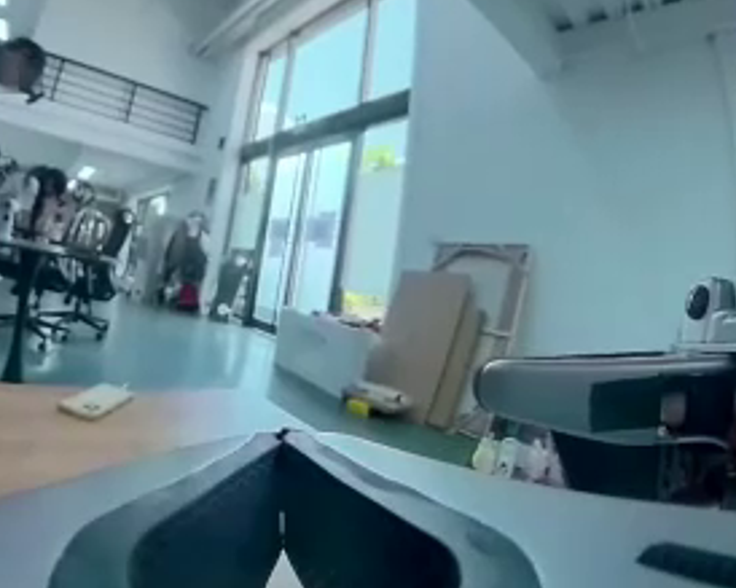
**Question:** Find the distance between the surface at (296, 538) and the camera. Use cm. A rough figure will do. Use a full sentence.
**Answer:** From the viewpoint of this photo, the surface at (296, 538) is 10 centimetres away.

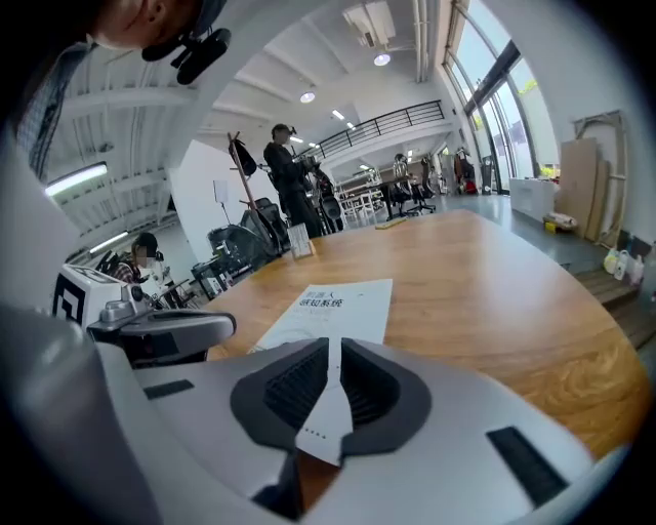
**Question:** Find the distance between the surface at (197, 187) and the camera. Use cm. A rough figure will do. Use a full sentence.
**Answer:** From the viewpoint of this photo, the surface at (197, 187) is 235 centimetres away.

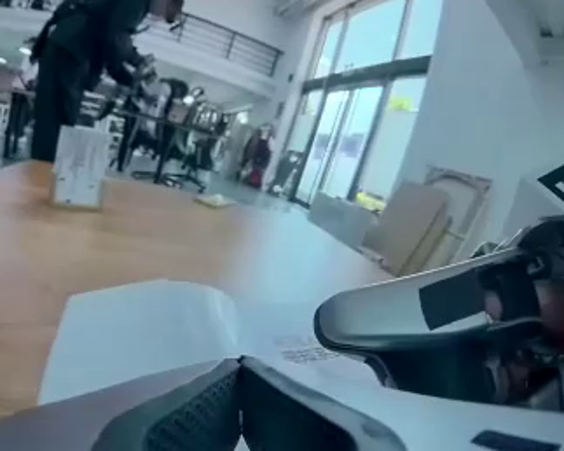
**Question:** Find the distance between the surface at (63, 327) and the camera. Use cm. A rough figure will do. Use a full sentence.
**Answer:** From the viewpoint of this photo, the surface at (63, 327) is 16 centimetres away.

